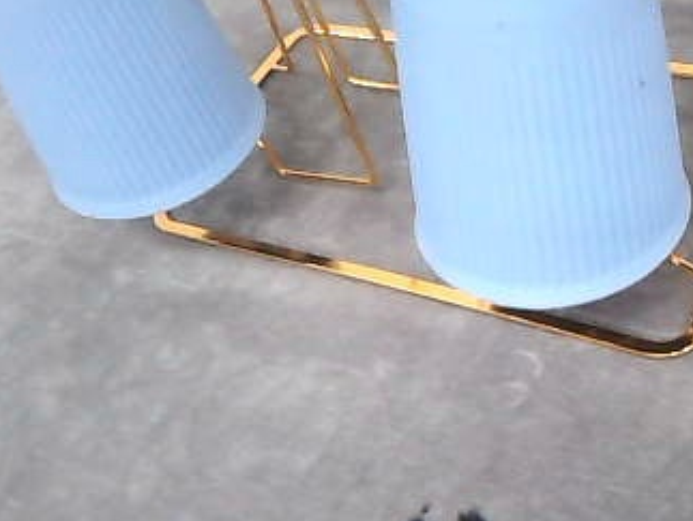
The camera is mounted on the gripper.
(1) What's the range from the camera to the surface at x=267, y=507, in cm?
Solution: Close to 30.2 cm.
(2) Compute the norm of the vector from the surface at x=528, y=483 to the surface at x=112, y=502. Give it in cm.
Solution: I get 13.8 cm.
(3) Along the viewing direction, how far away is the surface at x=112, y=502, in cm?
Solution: Looks like 32.3 cm.
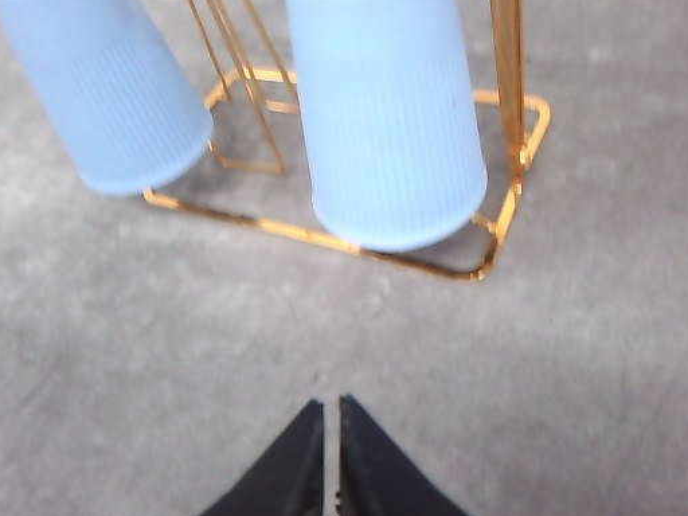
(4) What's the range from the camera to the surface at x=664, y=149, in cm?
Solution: Close to 31.7 cm.
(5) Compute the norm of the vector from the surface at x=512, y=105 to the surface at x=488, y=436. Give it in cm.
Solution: I get 14.7 cm.
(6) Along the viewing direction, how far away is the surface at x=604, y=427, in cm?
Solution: Looks like 24.2 cm.
